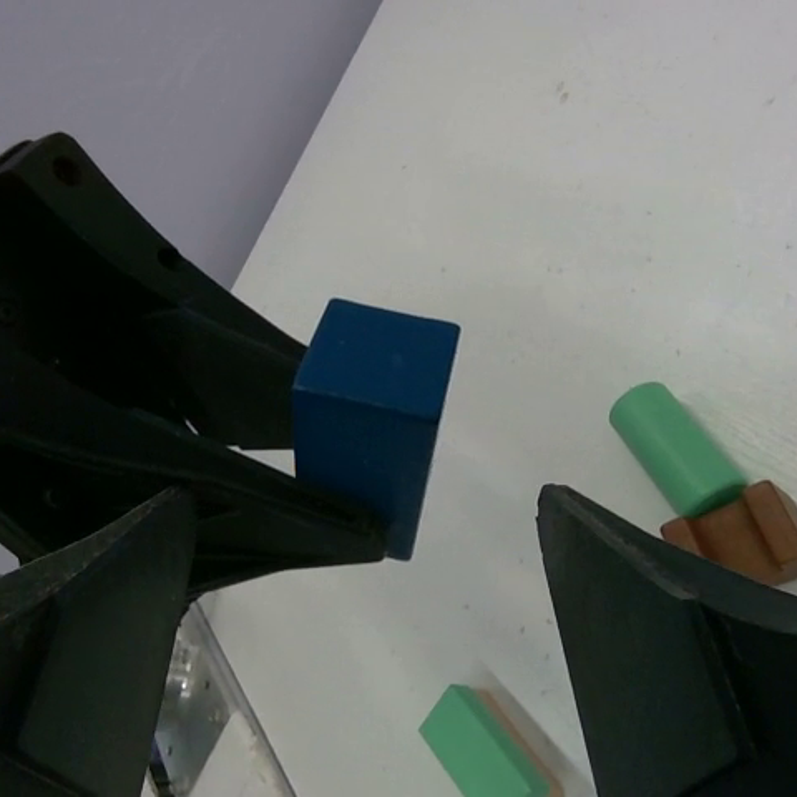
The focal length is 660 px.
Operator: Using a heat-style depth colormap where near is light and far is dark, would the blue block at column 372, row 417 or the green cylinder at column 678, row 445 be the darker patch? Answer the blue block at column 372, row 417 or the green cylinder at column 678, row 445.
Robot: the green cylinder
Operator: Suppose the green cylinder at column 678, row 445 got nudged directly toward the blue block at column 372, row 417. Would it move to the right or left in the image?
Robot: left
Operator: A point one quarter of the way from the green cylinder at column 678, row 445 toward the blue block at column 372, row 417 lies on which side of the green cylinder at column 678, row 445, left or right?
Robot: left
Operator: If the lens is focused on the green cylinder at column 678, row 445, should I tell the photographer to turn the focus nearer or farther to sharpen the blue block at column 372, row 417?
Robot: nearer
